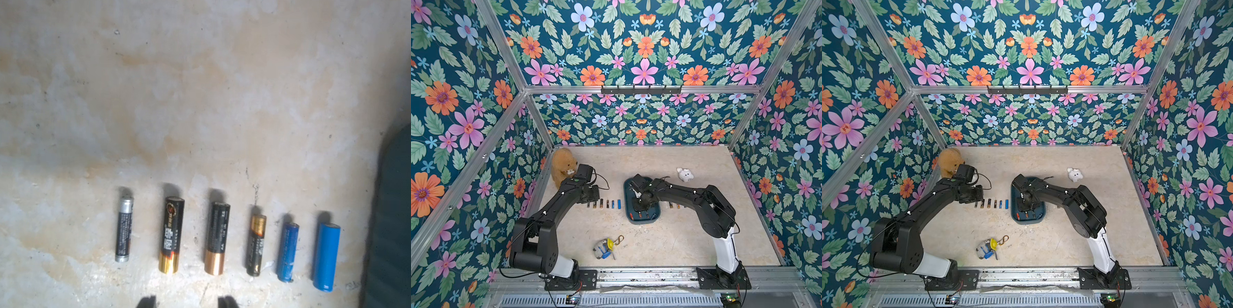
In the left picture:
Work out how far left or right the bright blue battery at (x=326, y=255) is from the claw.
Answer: 4.0in right
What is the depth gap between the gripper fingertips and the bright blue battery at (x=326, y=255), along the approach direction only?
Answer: about 2.7in
